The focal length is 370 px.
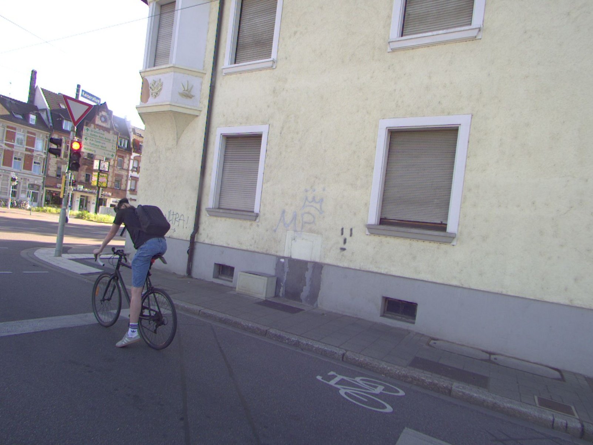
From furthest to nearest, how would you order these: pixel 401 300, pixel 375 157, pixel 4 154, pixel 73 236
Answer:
pixel 4 154 > pixel 73 236 > pixel 375 157 > pixel 401 300

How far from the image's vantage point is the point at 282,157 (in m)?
7.92

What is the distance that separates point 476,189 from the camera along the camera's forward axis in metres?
6.09

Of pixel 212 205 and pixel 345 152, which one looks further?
pixel 212 205

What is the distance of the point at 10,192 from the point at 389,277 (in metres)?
64.4

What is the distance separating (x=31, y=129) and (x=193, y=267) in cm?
5634

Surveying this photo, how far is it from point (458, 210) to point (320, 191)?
2.56m

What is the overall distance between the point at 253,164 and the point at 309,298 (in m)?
3.26

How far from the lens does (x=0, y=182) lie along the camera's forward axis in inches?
1899

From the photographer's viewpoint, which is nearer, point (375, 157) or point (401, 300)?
point (401, 300)

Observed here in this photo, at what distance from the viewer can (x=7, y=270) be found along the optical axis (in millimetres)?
7378

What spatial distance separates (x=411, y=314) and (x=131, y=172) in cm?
6653

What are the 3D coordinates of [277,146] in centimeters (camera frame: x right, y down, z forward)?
(-42, -160, 803)

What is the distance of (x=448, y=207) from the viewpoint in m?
6.42

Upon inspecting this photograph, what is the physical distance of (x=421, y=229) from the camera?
21.8 feet

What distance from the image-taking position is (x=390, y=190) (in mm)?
6936

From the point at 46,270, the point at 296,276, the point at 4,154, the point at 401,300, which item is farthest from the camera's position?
the point at 4,154

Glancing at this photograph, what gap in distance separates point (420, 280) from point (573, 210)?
2.37 meters

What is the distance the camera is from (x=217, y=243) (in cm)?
866

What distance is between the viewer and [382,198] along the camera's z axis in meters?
6.97

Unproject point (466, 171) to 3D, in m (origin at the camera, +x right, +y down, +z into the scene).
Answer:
(2.80, -0.81, 6.19)

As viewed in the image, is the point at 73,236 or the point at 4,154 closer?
the point at 73,236

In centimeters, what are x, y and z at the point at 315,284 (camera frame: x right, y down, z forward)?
(37, 119, 724)
